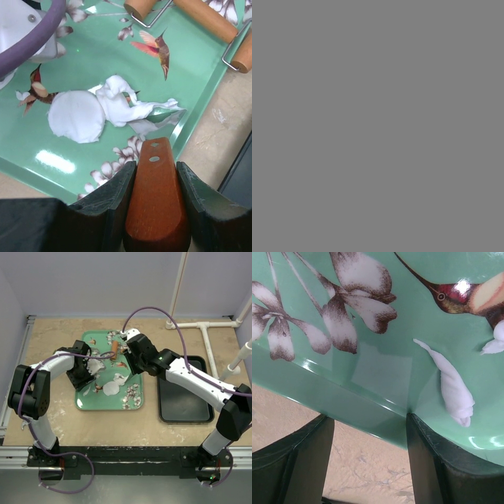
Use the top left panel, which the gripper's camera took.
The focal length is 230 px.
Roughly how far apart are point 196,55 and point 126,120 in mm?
131

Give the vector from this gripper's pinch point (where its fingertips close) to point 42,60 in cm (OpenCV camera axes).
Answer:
(-9.6, -8.8, 7.7)

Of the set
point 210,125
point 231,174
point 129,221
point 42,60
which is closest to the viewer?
point 129,221

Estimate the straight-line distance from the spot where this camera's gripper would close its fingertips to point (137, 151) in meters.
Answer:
0.170

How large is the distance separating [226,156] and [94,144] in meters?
0.186

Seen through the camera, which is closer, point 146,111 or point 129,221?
point 129,221

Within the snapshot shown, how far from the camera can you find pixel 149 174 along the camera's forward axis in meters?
0.127

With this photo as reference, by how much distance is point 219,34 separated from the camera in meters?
0.281

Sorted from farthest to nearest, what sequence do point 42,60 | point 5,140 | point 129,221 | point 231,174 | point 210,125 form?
point 5,140 > point 210,125 > point 231,174 > point 42,60 > point 129,221

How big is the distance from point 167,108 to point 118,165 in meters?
0.102

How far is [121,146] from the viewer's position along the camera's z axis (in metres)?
0.317

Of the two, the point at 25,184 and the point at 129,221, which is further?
the point at 25,184

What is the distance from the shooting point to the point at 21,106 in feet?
1.072

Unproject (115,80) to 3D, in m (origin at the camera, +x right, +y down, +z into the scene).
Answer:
(-0.012, -0.057, 0.295)

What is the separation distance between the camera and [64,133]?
32.2cm

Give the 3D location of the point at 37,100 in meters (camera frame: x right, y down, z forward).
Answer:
(-0.116, -0.034, 0.324)

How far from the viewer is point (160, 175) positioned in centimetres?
12.3

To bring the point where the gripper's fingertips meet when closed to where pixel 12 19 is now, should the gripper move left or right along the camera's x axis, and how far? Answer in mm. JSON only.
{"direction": "left", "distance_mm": 109}

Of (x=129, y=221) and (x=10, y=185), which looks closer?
(x=129, y=221)

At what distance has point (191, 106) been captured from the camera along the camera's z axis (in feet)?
1.000

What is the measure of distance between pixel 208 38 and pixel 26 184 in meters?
0.317

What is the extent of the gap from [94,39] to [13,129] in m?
0.161

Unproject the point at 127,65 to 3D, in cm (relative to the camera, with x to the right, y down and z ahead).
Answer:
(0.4, -8.1, 31.1)

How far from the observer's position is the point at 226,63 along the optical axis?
278 mm

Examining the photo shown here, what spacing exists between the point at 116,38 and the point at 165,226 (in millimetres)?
276

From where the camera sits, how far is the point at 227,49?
0.929ft

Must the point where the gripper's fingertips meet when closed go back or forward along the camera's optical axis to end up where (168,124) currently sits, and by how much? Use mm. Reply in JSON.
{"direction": "forward", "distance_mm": 163}
